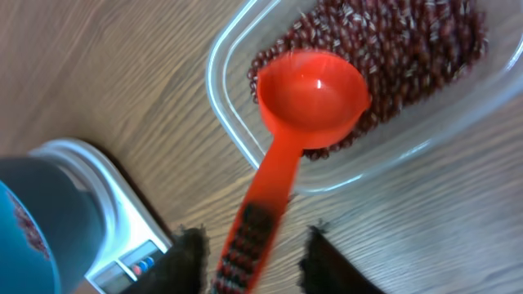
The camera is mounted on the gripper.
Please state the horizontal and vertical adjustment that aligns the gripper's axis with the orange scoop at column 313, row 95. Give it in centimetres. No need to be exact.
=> Right: 3 centimetres; up: 3 centimetres
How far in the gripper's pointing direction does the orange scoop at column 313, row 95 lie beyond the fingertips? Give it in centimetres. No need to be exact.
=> 9 centimetres
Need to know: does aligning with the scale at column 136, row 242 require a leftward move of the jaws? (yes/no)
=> Yes
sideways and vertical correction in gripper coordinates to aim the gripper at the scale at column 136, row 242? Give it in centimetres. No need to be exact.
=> Left: 14 centimetres; down: 15 centimetres
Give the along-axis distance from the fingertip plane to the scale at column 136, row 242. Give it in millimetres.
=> 152 millimetres
